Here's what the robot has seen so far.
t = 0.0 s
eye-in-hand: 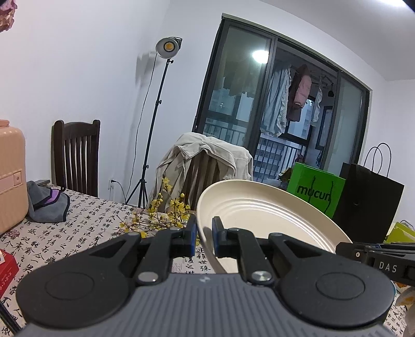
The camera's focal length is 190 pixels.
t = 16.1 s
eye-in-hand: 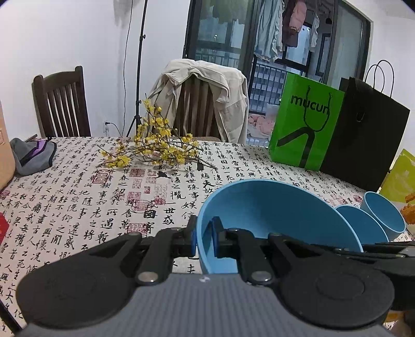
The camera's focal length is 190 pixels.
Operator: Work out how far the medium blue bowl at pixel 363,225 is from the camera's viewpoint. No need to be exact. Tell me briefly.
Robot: Roughly 29 centimetres from the viewpoint.
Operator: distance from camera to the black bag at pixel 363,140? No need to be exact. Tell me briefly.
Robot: Looks like 46 centimetres.
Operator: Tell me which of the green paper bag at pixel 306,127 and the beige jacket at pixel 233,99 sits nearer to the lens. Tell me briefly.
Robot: The closer one is the green paper bag.
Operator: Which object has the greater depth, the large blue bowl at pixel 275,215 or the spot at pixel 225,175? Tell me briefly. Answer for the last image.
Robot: The spot at pixel 225,175 lies farther out.
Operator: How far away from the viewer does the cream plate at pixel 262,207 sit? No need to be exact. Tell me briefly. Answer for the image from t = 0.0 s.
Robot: Close to 22 centimetres.
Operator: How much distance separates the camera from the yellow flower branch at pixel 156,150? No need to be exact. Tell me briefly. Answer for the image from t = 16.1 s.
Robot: Somewhere near 48 centimetres.
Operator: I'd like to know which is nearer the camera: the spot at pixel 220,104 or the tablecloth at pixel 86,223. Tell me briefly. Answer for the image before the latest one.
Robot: Should be the tablecloth at pixel 86,223.
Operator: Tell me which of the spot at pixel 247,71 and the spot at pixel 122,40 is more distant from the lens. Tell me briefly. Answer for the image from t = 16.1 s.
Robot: The spot at pixel 247,71, it's more distant.
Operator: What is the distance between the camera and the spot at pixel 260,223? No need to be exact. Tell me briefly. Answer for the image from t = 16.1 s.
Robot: I'd say 20 centimetres.
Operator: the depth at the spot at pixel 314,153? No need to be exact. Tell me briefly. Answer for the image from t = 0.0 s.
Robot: About 355 centimetres.
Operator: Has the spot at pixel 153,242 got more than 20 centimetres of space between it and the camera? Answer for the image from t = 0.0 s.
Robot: No.
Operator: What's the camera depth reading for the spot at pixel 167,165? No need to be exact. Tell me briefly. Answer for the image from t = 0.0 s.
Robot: Estimated at 120 centimetres.
